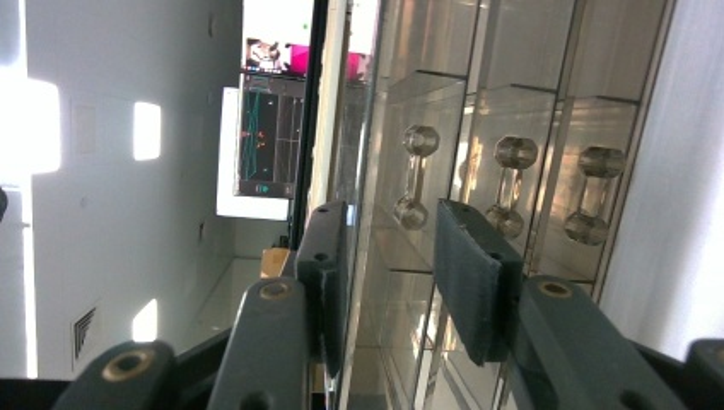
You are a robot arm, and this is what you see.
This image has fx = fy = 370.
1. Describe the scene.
A dark gripper with two fingers is in front of a set of transparent compartments with clear, dumbbell-shaped handles. Behind it are lit screens and a pale ceiling with bright lights. The view appears turned on its side.
2. What's the range from the camera to point (152, 140)? Use metres. Round it. Tell me briefly.
Close to 2.9 metres.
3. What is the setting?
It is an indoor room with bright ceiling lights, seen sideways.
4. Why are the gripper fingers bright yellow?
The gripper fingers aren't yellow; they are dark grey or black.
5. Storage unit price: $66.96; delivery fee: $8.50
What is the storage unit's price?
The storage unit's price is $66.96.
